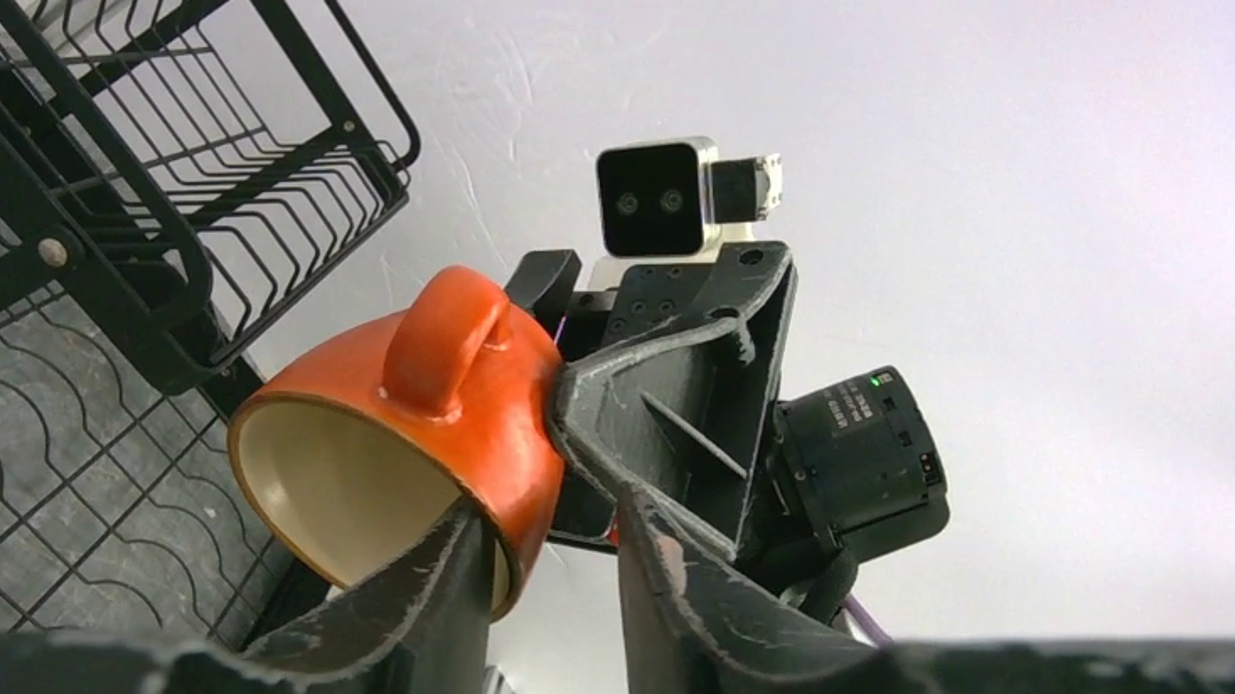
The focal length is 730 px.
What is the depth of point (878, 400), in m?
0.274
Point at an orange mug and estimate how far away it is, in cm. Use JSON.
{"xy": [395, 425], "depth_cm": 12.0}
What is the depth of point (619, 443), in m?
0.162
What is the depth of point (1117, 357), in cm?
60.3
